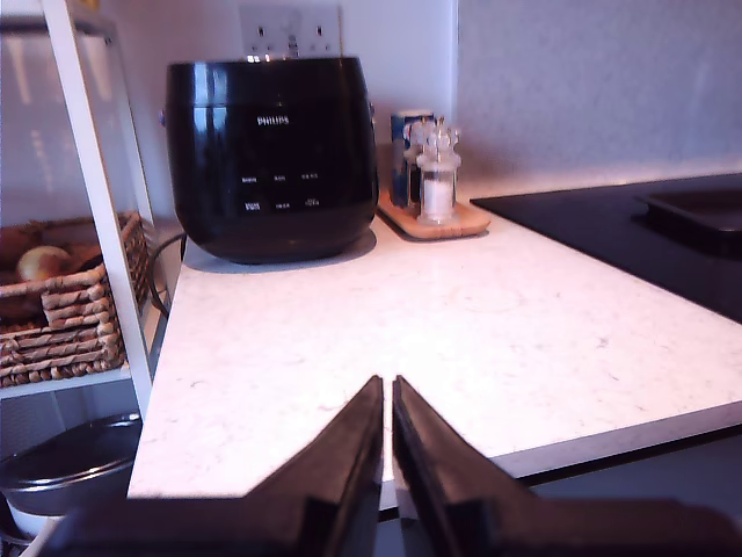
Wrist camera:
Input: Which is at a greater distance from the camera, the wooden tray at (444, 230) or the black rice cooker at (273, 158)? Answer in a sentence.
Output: Depth comparison of the wooden tray at (444, 230) and the black rice cooker at (273, 158): the farther is the wooden tray.
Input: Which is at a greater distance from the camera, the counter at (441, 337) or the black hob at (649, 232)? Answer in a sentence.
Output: Depth comparison of the counter at (441, 337) and the black hob at (649, 232): the farther is the black hob.
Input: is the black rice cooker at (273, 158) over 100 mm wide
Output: Yep.
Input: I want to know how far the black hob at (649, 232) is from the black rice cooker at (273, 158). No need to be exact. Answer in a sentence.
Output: As the crow flies, the black hob at (649, 232) to the black rice cooker at (273, 158) is 50 cm.
